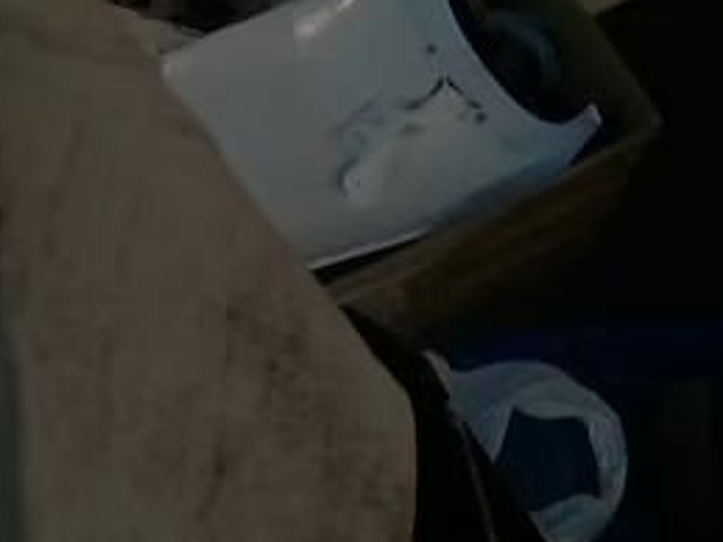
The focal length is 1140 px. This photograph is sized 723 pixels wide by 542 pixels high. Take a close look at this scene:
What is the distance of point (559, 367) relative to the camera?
0.761 m

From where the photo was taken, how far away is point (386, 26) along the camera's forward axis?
706 millimetres

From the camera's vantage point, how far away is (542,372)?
749 millimetres

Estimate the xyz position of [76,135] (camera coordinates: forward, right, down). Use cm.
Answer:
(8.0, -2.1, -1.0)

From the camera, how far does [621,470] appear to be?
0.730 meters

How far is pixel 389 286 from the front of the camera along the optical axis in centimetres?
63.4

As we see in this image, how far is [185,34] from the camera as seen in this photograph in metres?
0.737

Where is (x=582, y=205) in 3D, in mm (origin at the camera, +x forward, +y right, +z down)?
(704, 127, -40)

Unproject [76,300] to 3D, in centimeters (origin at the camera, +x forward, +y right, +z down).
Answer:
(8.0, -2.0, 0.2)

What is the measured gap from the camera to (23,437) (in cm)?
7.7

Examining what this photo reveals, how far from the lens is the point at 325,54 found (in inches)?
27.19

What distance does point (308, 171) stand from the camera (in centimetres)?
66.2
